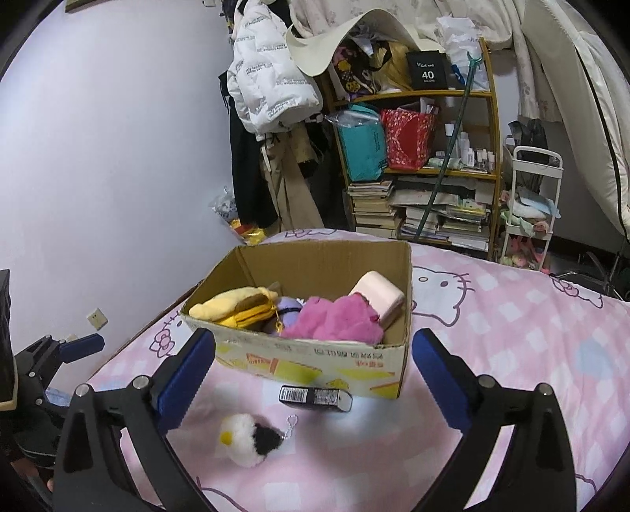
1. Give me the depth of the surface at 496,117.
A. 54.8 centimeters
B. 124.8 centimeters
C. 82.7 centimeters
A
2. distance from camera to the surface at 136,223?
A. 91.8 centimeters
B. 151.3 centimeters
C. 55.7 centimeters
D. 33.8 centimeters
A
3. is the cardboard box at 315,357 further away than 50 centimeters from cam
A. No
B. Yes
A
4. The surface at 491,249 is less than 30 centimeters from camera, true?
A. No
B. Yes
A
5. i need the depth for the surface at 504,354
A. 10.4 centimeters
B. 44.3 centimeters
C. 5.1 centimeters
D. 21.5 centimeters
D
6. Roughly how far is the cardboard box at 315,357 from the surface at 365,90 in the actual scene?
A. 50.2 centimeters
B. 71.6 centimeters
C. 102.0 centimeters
C
